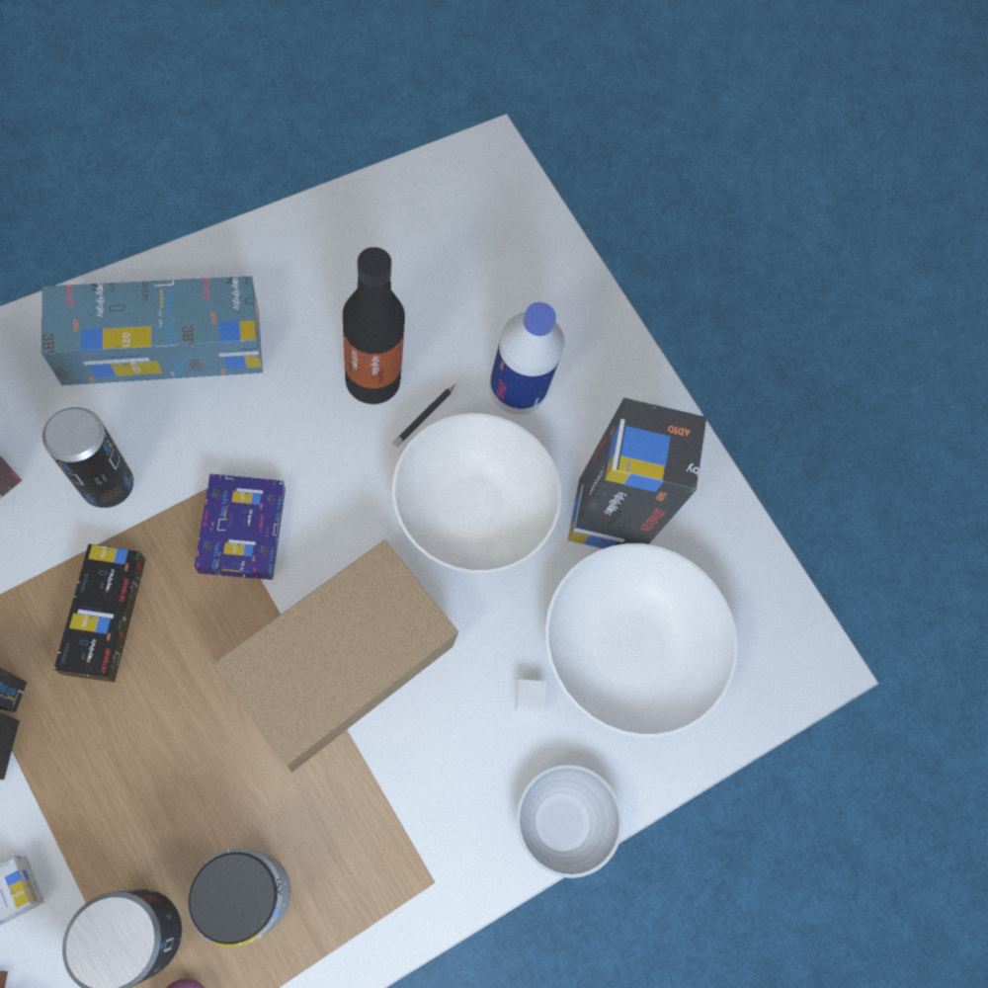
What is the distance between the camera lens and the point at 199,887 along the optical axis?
2.629 ft

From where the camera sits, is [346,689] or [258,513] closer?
[346,689]

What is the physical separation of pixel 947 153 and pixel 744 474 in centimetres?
102.9

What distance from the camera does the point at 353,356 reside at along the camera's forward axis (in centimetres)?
101.0

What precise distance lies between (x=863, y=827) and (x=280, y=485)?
4.559ft

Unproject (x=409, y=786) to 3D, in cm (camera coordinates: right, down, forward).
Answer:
(-8.0, 27.7, 97.1)

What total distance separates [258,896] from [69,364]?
21.71 inches

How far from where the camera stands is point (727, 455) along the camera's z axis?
1129 mm

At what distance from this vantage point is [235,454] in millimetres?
1063

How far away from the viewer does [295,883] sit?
36.62 inches

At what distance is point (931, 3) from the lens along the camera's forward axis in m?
2.625

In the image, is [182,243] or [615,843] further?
[182,243]

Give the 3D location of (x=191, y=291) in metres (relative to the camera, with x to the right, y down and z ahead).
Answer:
(-0.306, -0.204, 1.038)

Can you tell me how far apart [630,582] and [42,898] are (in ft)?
2.021

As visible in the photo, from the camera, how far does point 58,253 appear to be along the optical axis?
2097mm

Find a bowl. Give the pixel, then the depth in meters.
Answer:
[476,493], 1.075 meters

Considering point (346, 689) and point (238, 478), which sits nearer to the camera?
point (346, 689)

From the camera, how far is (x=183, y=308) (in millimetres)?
1031
